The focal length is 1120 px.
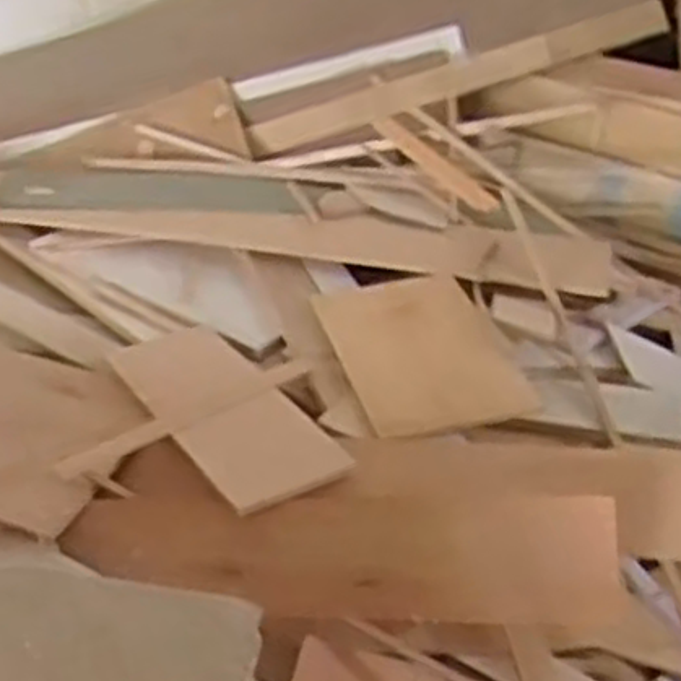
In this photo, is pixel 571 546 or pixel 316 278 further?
pixel 316 278

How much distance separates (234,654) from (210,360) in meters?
0.656

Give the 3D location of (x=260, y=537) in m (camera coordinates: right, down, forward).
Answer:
(-0.086, 0.211, 1.193)

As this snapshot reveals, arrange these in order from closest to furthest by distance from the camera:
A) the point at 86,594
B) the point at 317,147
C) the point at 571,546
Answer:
1. the point at 86,594
2. the point at 571,546
3. the point at 317,147

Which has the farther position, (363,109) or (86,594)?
(363,109)

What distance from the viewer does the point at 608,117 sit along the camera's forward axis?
1.973 meters

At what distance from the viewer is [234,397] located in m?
1.355

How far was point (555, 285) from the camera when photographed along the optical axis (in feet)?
5.137

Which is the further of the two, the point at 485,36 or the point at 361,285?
the point at 485,36

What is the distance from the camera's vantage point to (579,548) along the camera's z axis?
3.743ft

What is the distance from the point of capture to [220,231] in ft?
5.578

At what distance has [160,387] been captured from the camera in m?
1.371

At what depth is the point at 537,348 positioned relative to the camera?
1.461 meters

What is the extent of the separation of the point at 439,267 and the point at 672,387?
36.4 centimetres

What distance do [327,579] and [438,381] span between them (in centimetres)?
28.4

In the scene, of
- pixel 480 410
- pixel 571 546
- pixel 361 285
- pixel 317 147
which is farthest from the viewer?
pixel 317 147

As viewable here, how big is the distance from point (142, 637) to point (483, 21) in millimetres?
1485

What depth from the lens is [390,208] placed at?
1.795 m

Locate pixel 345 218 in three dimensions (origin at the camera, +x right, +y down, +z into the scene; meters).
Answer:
(0.007, -0.187, 1.716)

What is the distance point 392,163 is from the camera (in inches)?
72.31

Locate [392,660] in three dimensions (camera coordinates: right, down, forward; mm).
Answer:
(58, 358, 1238)

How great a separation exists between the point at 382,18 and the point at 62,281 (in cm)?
85.2

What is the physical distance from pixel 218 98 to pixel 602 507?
48.46 inches
